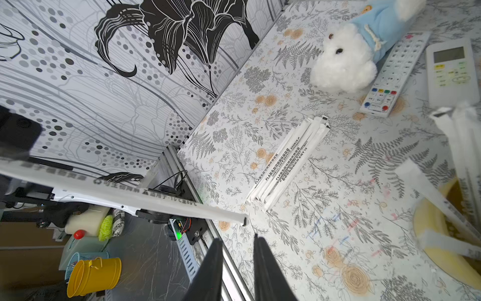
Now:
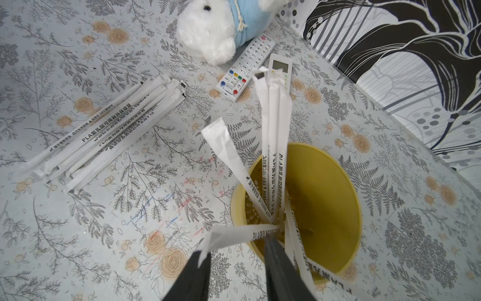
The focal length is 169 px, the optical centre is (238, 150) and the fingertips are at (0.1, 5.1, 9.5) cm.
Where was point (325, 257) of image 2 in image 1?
out of view
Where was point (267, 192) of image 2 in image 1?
[475, 216]
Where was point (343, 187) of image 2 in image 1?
out of view
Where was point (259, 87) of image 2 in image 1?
[441, 122]
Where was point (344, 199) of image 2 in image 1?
out of view
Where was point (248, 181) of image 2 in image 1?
[447, 206]
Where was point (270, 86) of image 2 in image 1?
[455, 118]
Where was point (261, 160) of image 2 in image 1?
[457, 182]
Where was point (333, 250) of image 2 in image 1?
out of view
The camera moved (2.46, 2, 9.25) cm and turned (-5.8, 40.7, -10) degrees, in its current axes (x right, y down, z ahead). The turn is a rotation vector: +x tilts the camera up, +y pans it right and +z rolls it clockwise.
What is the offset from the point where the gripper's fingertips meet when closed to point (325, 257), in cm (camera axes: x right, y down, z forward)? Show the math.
Same point in image 1: out of view, so can't triangulate
Depth: about 16.3 cm
Right of the camera: about 8.5 cm
Down from the camera: about 9.7 cm
Offset = (right, down, depth) - fingertips = (8.5, 9.7, 16.3) - (0.1, 5.1, 9.5) = (8.4, 4.6, 6.8) cm
Between the fingers? no
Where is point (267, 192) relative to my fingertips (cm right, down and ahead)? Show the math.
Same point in image 1: (475, 216)
Lens distortion: small
Without the rotation = (475, 216) rotated by (5.8, -40.7, 10) degrees = (271, 191)
Shift in x = 271 - 267 = 4 px, too small to triangulate
Depth: about 17.8 cm
Right of the camera: about 3.1 cm
Down from the camera: about 4.1 cm
Offset = (right, down, depth) - fingertips = (3.1, 4.1, 17.8) - (0.1, 5.1, 9.5) = (3.0, -1.0, 8.3) cm
Between the fingers? no
